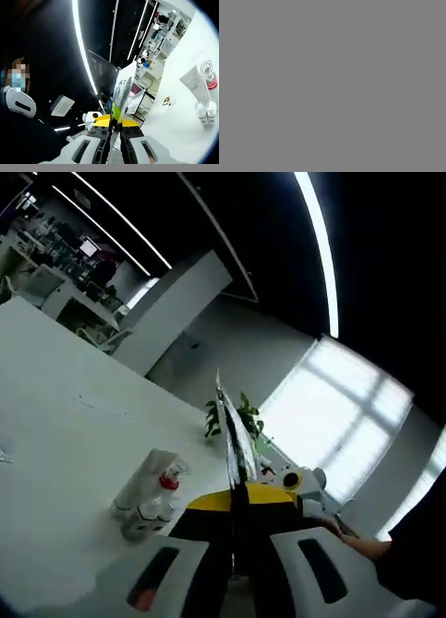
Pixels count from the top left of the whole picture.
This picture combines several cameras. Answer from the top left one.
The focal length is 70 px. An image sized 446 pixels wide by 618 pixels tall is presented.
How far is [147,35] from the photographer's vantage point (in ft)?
12.64

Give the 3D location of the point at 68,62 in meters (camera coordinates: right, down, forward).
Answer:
(-1.452, -0.702, 1.874)

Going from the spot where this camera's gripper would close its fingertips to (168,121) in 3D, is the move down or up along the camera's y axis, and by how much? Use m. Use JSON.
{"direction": "down", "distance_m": 0.132}

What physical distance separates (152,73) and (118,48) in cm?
246.7

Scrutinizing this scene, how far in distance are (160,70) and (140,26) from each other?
3.52 meters

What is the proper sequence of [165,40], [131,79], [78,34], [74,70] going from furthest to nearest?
[74,70], [165,40], [78,34], [131,79]

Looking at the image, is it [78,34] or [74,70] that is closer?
[78,34]

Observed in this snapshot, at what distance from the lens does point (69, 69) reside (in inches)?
81.97

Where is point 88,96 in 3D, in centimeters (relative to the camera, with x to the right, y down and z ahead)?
(-143.5, 63.0, 389.2)

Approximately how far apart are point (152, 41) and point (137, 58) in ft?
6.09

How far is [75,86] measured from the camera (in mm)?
2766

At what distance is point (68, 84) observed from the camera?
2365 millimetres

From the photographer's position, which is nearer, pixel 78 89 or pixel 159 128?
pixel 159 128

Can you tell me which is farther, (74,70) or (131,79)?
(74,70)

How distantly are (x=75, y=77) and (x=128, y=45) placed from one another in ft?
12.95

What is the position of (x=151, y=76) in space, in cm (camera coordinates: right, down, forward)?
(196.4, -45.3, 334.2)

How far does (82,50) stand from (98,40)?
135.3 cm

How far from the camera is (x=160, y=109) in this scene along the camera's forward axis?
42.1 cm

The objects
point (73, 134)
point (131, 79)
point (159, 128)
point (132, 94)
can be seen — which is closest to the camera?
point (131, 79)

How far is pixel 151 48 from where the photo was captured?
4354 mm

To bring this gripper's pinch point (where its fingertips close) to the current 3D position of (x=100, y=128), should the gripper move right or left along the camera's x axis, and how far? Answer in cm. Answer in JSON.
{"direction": "left", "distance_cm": 2.7}

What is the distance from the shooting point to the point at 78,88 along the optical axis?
9.600 feet

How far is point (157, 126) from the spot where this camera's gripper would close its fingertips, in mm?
364

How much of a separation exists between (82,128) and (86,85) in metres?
3.54

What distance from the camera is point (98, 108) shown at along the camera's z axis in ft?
16.52

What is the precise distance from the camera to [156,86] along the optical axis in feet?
8.67

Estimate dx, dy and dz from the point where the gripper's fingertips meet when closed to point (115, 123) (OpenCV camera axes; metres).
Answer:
(-0.009, -0.005, -0.041)
